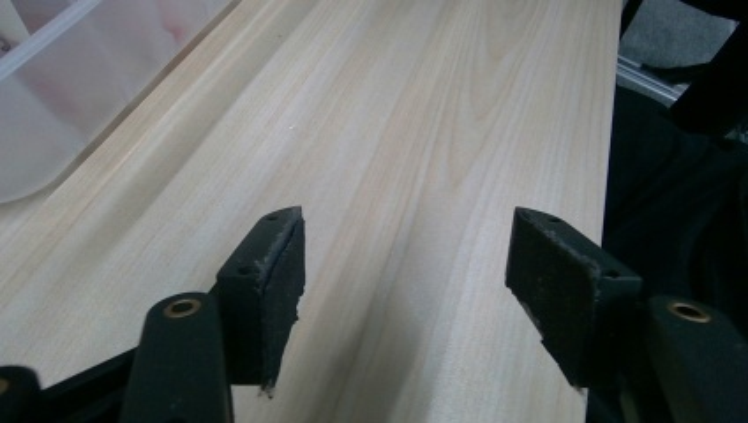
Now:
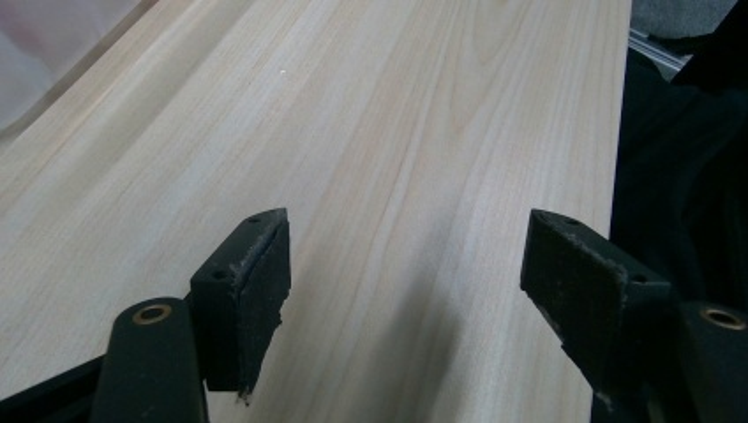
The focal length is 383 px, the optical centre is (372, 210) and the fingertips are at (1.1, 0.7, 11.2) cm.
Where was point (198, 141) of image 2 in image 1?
[215, 197]
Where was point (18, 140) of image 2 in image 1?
[51, 197]
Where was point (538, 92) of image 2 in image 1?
[531, 146]
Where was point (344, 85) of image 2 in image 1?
[350, 141]
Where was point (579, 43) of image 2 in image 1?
[568, 98]
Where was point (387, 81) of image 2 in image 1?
[389, 138]
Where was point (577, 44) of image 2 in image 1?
[567, 99]
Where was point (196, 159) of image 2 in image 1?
[212, 215]
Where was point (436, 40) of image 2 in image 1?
[435, 96]
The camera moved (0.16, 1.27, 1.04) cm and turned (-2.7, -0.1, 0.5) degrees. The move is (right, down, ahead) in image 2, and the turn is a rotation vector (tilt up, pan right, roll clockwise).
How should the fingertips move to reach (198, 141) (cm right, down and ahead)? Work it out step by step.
In image 1: (215, 197)
Lens distortion: small
Without the rotation = (215, 197) rotated by (2.7, 0.1, -0.5) degrees = (215, 180)
Parallax in y = 180 - 141 = 39 px
Pixels from centre = 180 - 210 = -30 px
Depth = (focal length * move down - pixels from centre * move ahead) / parallax = (383 * 1.27 - (-30) * 1.04) / 39 = (486.41 - (-31.2)) / 39 = 517.61 / 39 = 13.3 cm
Right of the camera = (x - centre x) * depth / focal length = (198 - 372) * 13.3 / 383 = -6.0 cm
Down from the camera = (y - centre y) * depth / focal length = (141 - 210) * 13.3 / 383 = -2.4 cm
From the fingertips = (right, down, depth) - fingertips = (-6.0, -2.4, 13.3) - (1.1, 0.7, 11.2) = (-7.1, -3.1, 2.1) cm
Between the fingers? no
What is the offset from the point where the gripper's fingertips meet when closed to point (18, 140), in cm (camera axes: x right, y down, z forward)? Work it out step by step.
In image 1: (51, 197)
Lens distortion: small
Without the rotation = (51, 197) rotated by (2.7, 0.1, -0.5) degrees = (51, 182)
Parallax in y = 182 - 140 = 42 px
Pixels from centre = 182 - 210 = -28 px
Depth = (focal length * move down - pixels from centre * move ahead) / parallax = (383 * 1.27 - (-28) * 1.04) / 42 = (486.41 - (-29.12)) / 42 = 515.53 / 42 = 12.3 cm
Right of the camera = (x - centre x) * depth / focal length = (18 - 372) * 12.3 / 383 = -11.4 cm
Down from the camera = (y - centre y) * depth / focal length = (140 - 210) * 12.3 / 383 = -2.2 cm
From the fingertips = (right, down, depth) - fingertips = (-11.4, -2.2, 12.3) - (1.1, 0.7, 11.2) = (-12.5, -2.9, 1.1) cm
Between the fingers? no
